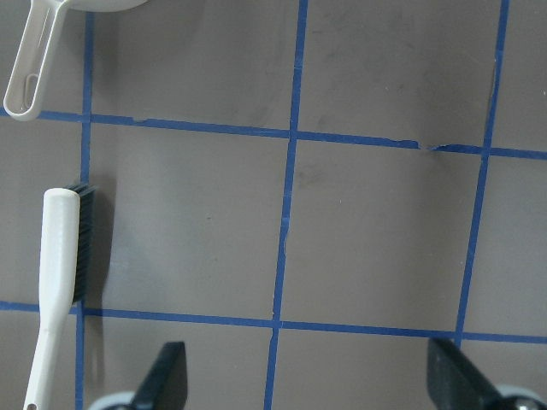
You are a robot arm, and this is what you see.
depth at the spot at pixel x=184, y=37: 18 inches
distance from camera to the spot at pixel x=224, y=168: 19 inches
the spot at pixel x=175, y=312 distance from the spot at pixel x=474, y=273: 15 inches
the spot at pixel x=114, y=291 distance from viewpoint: 19 inches
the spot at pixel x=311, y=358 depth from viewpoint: 20 inches
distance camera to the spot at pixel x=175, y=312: 19 inches
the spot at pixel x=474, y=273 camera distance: 20 inches
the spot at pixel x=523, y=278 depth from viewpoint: 20 inches
